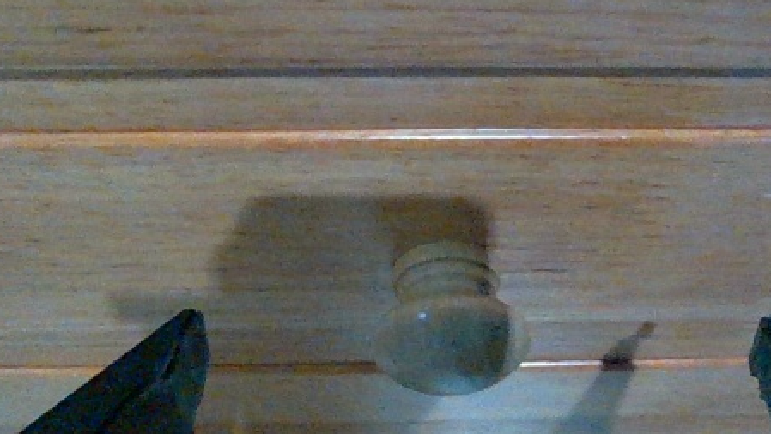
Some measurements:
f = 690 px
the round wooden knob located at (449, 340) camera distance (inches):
4.0
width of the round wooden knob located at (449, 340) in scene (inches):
0.8
